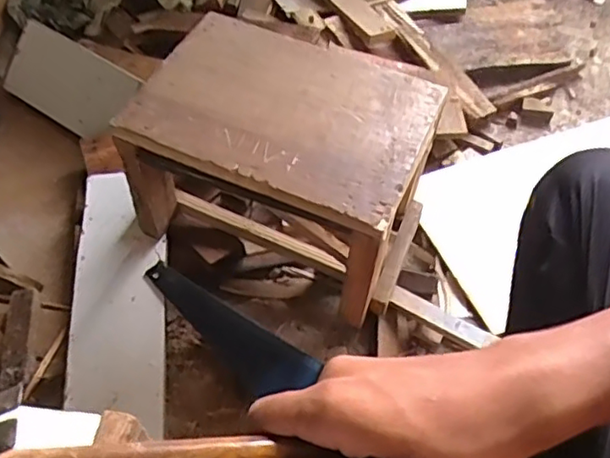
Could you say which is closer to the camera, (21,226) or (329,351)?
(329,351)

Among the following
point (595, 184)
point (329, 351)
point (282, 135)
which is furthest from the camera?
point (329, 351)

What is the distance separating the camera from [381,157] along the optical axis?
2.187 ft

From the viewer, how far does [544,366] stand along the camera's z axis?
280mm

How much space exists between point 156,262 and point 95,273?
0.276ft

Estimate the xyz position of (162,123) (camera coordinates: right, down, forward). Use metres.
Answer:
(-0.157, -0.116, 0.682)

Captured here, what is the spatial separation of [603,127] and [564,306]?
609 millimetres

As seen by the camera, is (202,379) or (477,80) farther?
(477,80)

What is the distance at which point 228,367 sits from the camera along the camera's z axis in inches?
30.54

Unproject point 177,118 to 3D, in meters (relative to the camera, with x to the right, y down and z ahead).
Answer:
(-0.141, -0.122, 0.687)

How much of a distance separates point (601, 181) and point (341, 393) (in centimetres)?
34.6

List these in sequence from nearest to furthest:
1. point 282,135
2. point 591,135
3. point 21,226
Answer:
point 282,135, point 21,226, point 591,135

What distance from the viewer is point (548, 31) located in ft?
3.760

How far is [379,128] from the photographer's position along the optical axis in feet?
2.265

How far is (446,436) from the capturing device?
0.866 feet

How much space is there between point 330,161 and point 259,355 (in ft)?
0.880

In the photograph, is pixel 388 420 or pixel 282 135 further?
pixel 282 135

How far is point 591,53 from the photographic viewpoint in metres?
1.166

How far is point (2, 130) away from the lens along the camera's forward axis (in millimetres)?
1048

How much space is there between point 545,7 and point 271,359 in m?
0.907

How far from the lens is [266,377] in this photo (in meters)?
0.766

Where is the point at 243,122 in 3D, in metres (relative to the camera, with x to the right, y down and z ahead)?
(-0.068, -0.118, 0.687)

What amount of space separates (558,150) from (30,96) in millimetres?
893
